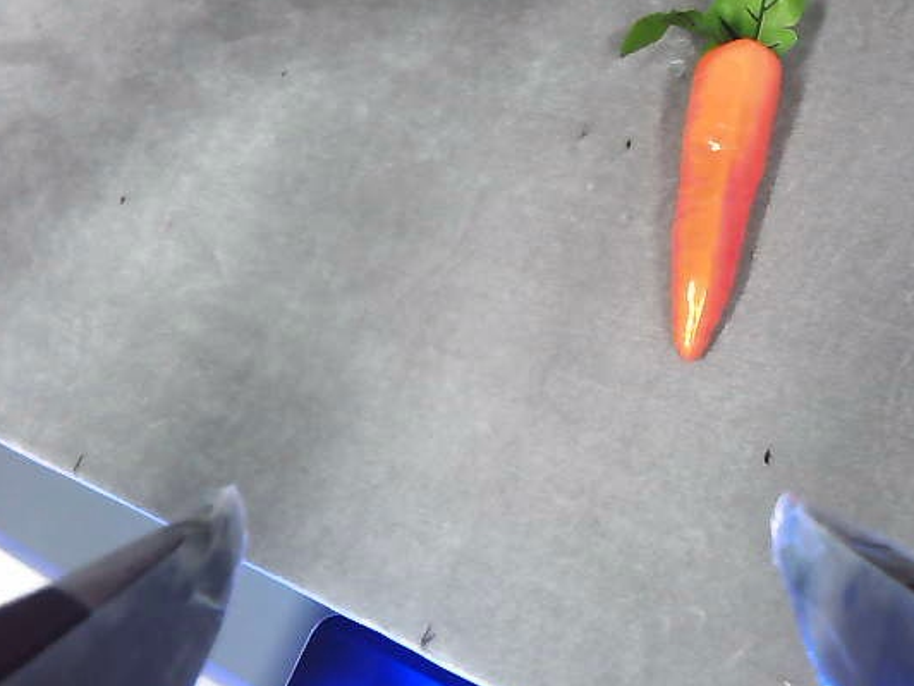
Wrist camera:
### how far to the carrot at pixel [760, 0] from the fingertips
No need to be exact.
The gap is 12 inches.

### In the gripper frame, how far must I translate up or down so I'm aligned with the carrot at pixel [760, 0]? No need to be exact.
Shift 4 inches up.

